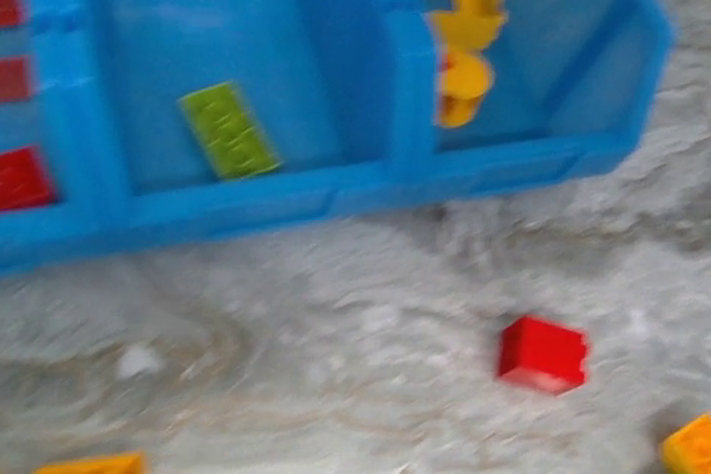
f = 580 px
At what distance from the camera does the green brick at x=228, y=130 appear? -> 33.3 cm.
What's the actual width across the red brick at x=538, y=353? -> 4.7 cm.
